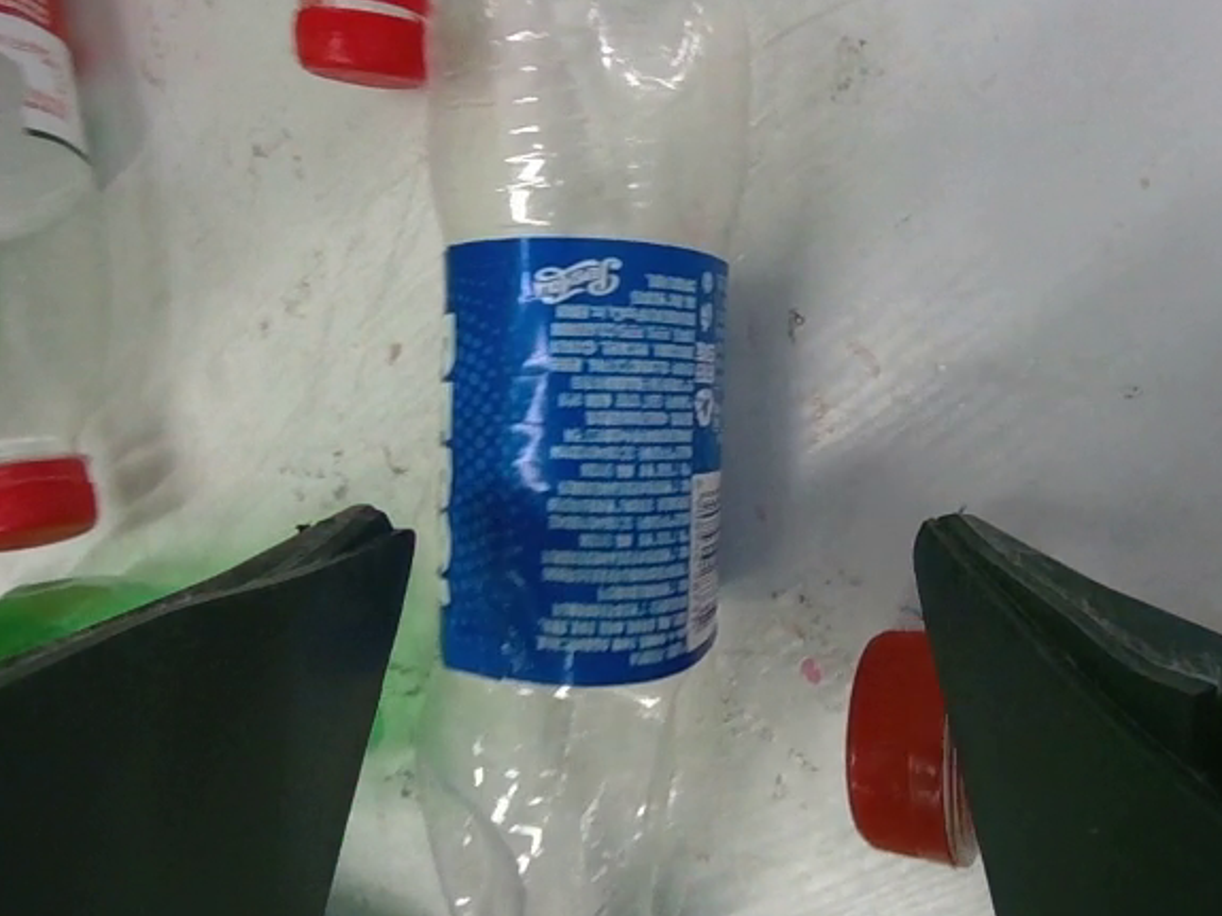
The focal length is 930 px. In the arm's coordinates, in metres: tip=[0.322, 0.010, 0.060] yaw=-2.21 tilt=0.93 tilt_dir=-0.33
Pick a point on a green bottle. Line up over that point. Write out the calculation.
Green bottle: at (37, 613)
Spot straight below the gripper: (688, 519)
Gap right in the picture ≈ -0.171 m
Gap up in the picture ≈ -0.030 m
Picture right, in the arm's axes = (cos(yaw), sin(yaw)) = (cos(-2.21), sin(-2.21)) = (-0.597, -0.803)
Picture up, in the arm's axes = (-sin(yaw), cos(yaw)) = (0.803, -0.597)
Move = gap right * picture right + gap up * picture up = -0.171 * (-0.597, -0.803) + (-0.030) * (0.803, -0.597) = (0.078, 0.155) m
Target = tip + move = (0.322, 0.010) + (0.078, 0.155) = (0.400, 0.165) m
Distance to move = sqrt(0.078^2 + 0.155^2) = 0.174 m
Lined up already (within 0.02 m)? 0.174 >= 0.02, so no
